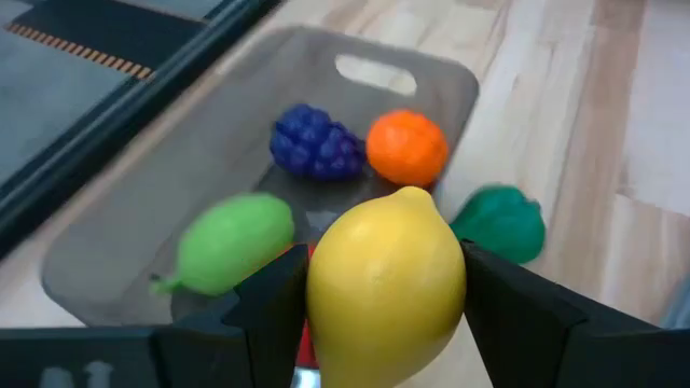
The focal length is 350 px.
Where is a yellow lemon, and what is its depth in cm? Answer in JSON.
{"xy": [386, 267], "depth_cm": 8.2}
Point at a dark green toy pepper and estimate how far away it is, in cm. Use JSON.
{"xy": [499, 221], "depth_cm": 18.1}
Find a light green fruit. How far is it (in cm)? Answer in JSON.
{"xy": [238, 236], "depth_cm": 19.1}
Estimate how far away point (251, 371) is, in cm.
6.2
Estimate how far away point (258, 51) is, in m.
0.351
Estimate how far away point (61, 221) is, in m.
0.255
